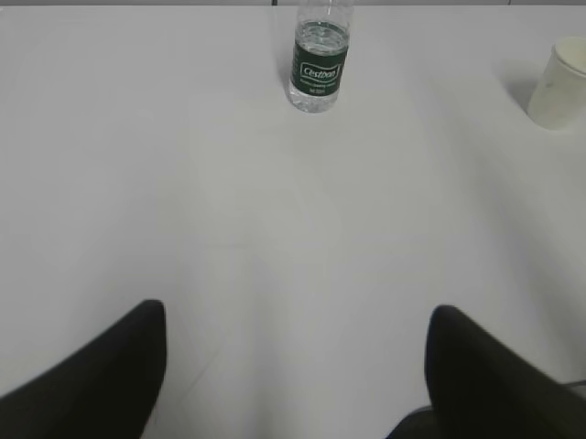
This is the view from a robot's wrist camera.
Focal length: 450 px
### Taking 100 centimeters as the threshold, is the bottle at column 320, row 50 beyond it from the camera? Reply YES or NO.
NO

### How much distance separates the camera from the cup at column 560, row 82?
49.3 centimeters

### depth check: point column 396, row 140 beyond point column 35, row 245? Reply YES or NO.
YES

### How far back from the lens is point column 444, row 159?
49.0 centimeters

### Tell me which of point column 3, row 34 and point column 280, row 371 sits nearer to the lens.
point column 280, row 371

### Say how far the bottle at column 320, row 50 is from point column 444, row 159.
17.7 centimeters

